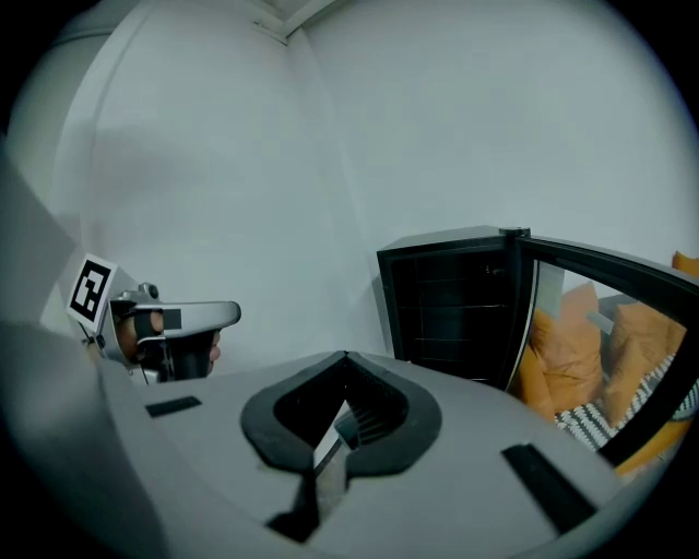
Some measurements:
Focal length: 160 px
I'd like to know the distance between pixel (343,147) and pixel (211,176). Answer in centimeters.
Roughly 61.5 cm in a straight line.
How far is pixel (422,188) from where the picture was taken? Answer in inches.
Depth: 24.5 in.
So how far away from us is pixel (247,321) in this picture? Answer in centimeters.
46.1 cm, roughly.
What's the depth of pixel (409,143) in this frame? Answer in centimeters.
Close to 57.5 cm.
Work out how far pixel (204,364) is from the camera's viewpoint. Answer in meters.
Close to 0.130 m.
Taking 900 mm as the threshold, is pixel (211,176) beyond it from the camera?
no
